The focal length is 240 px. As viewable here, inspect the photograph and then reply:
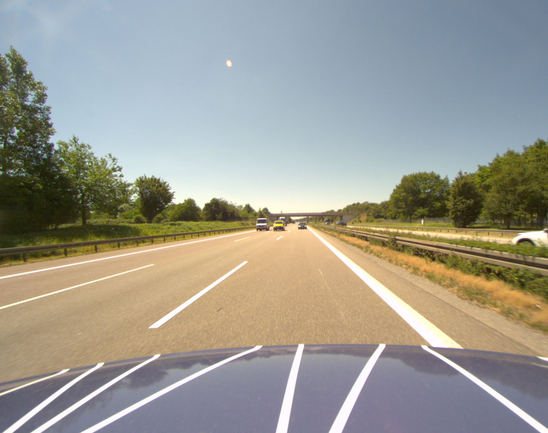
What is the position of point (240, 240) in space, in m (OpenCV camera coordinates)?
(-3.05, 2.34, 23.78)

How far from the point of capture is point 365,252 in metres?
11.5

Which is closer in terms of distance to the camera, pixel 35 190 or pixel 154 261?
pixel 154 261

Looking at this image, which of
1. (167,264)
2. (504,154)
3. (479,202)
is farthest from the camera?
(504,154)

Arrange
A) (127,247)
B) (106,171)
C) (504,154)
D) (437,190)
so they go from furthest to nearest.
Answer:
(437,190)
(504,154)
(106,171)
(127,247)

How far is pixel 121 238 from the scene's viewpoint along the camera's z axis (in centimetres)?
2320

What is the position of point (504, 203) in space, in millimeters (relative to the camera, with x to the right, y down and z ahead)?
(29317, -1676, 27111)

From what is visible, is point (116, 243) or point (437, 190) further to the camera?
point (437, 190)

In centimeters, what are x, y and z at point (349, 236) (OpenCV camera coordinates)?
(672, 179, 2004)

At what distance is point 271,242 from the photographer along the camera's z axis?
63.8 feet

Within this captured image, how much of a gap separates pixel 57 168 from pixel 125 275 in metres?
18.5

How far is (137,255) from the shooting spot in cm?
1523

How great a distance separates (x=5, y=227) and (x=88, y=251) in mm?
4494

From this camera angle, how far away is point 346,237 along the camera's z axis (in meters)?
18.7

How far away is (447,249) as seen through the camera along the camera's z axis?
615 centimetres

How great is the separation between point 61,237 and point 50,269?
1022 cm

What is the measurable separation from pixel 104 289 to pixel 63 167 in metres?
20.1

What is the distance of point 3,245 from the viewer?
14.8 meters

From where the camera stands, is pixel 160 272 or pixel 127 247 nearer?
pixel 160 272

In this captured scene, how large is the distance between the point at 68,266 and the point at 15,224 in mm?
9436

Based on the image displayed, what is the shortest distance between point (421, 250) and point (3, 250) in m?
20.4

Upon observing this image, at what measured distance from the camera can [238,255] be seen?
42.0ft

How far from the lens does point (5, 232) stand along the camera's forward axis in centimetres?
1722
